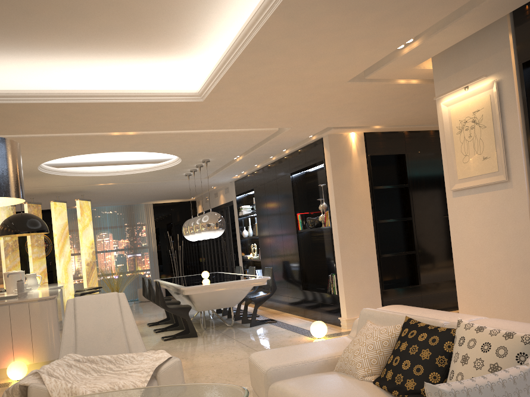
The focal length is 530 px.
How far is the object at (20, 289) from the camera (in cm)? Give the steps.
Opposite edges: (19, 279), (21, 297)
Physical size ≈ 21.6 cm
Size in the image = √((21 − 19)² + (297 − 279)²) = 18 px
Depth = focal length × physical size ÷ size in the image = 530 × 21.6 ÷ 18 = 636.0 cm
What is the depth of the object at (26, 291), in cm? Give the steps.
Opposite edges: (12, 291), (35, 290)
Physical size ≈ 33.5 cm
Size in the image = √((35 − 12)² + (291 − 290)²) = 23 px
Depth = focal length × physical size ÷ size in the image = 530 × 33.5 ÷ 23 = 772.0 cm
